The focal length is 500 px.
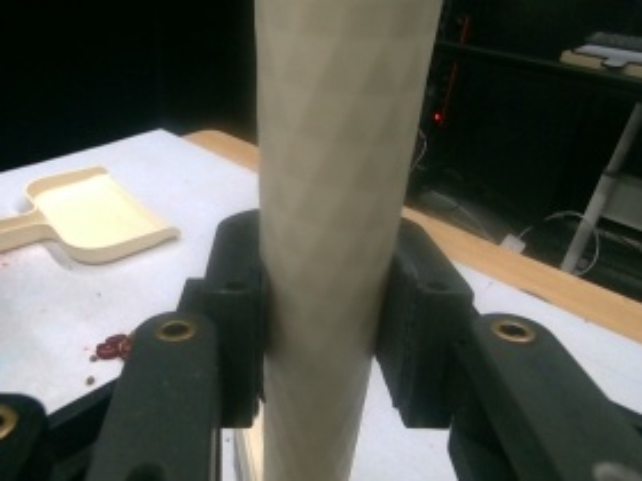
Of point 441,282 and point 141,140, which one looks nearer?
point 441,282

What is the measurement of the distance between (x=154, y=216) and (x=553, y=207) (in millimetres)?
1617

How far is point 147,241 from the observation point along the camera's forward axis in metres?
0.458

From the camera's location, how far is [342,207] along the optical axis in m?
0.074

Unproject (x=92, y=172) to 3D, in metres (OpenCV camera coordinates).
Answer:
(-0.268, -0.080, 0.562)

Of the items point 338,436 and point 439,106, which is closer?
point 338,436

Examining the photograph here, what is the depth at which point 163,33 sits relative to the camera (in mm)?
1428

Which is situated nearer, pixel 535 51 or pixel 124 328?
pixel 124 328

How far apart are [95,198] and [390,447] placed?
404 mm

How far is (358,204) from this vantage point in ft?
0.243

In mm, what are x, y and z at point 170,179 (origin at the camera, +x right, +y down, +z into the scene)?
(-182, -73, 587)

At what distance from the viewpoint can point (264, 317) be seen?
91mm

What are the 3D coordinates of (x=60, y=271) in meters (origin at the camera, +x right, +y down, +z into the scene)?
(-0.228, 0.027, 0.417)

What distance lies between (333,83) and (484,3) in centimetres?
206.9

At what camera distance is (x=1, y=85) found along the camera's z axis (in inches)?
41.69

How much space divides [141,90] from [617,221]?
1489 millimetres

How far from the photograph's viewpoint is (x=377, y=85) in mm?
65

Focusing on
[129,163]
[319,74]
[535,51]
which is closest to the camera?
[319,74]

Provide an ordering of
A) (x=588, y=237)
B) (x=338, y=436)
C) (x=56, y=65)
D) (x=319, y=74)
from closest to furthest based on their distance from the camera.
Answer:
(x=319, y=74), (x=338, y=436), (x=56, y=65), (x=588, y=237)

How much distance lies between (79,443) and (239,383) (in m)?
0.025

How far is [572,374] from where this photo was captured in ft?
0.211

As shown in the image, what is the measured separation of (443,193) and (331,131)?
2135 millimetres

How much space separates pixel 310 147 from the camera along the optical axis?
6.9 cm
